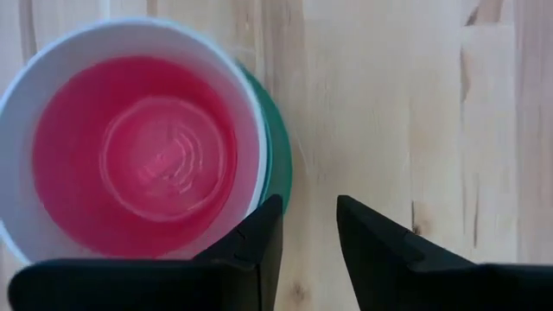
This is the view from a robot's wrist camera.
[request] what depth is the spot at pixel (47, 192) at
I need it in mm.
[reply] roughly 176 mm
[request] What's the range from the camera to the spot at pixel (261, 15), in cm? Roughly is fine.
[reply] roughly 25 cm
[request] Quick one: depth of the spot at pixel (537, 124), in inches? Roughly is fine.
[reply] roughly 10 in
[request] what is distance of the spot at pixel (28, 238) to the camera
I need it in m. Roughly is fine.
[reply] roughly 0.16 m
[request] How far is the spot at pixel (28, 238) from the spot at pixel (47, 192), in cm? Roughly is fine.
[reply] roughly 3 cm
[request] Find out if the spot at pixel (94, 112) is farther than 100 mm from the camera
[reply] yes
